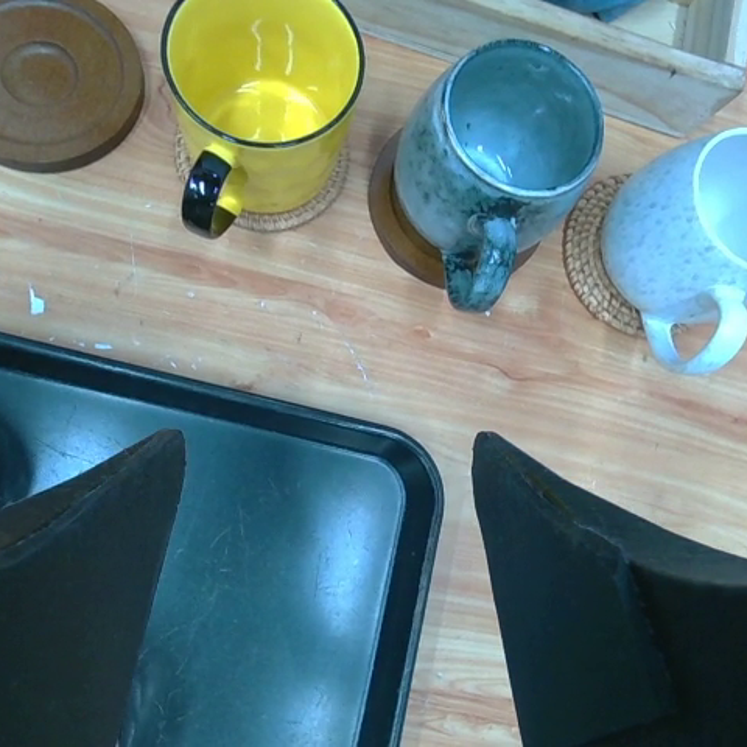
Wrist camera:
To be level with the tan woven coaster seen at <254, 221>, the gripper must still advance 20 centimetres.
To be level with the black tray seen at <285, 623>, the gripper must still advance 2 centimetres.
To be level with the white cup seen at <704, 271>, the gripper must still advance 15 centimetres.
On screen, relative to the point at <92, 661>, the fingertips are higher.
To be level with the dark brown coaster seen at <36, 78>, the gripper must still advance 26 centimetres.
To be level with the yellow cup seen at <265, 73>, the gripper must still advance 25 centimetres.
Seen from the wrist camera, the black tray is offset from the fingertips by 3 centimetres left.
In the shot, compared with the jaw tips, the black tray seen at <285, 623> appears lower.
